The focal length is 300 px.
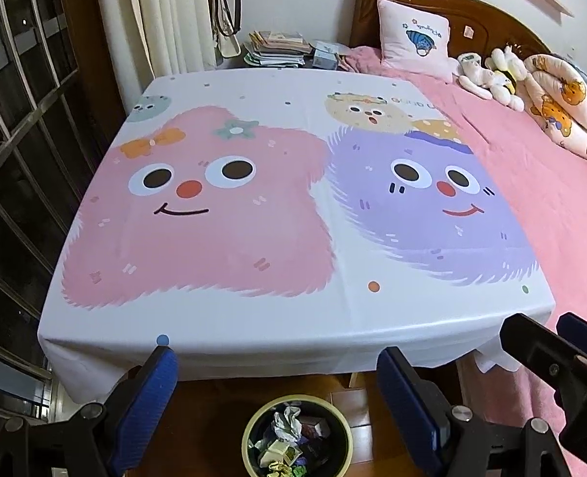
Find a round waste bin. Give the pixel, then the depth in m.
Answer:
(248,449), 0.513 m

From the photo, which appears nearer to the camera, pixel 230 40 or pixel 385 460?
pixel 385 460

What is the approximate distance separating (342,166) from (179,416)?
2.672 ft

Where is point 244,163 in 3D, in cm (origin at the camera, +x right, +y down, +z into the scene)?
(-6.6, -10.4, 40.3)

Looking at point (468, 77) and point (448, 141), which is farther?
point (468, 77)

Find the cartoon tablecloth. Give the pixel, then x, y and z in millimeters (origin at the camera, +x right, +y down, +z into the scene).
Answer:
[275, 215], at (-21, -26, 346)

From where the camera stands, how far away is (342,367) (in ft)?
1.06

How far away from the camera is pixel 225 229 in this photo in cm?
32.9

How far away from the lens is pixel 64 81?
521 mm

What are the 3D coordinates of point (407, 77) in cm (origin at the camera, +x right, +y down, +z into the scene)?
(46.7, -66.5, 104.2)

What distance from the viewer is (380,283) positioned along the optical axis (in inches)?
11.81

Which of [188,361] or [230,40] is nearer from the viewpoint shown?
[188,361]

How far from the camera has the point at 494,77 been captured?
44.52 inches

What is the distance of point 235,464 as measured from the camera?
26.20 inches

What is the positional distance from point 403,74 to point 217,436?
146.9cm

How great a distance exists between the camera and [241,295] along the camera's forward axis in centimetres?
28.0

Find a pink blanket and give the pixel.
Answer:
(567,215)

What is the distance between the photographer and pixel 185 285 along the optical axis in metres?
0.28

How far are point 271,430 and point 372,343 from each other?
1.755ft

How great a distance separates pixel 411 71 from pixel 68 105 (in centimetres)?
127.9
